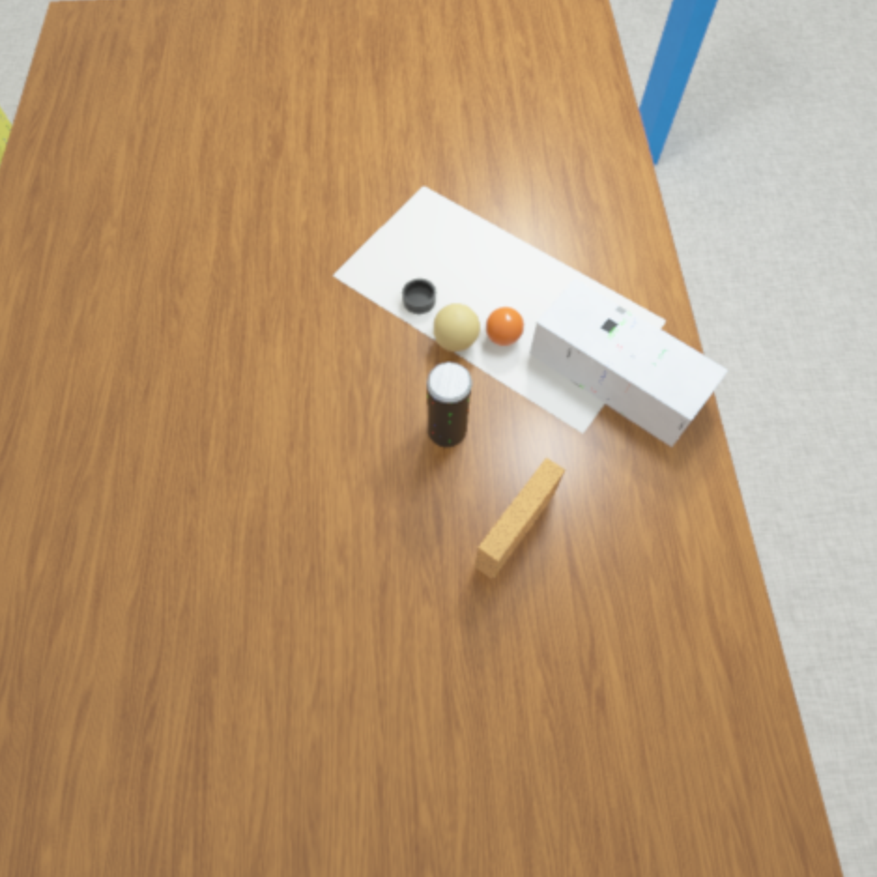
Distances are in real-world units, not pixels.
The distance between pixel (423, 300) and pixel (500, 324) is 0.14 m.
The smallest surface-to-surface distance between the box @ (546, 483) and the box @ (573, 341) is 0.15 m.
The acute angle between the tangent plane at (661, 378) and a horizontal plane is 0°.
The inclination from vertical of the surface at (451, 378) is 90°.
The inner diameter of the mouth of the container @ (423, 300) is 0.04 m.
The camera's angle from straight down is 25°.
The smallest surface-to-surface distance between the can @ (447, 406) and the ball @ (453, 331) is 0.08 m.
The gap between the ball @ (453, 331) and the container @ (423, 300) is 0.03 m.
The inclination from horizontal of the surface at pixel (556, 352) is 90°.
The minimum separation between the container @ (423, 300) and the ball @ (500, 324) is 0.08 m.
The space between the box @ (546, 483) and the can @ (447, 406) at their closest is 0.11 m.
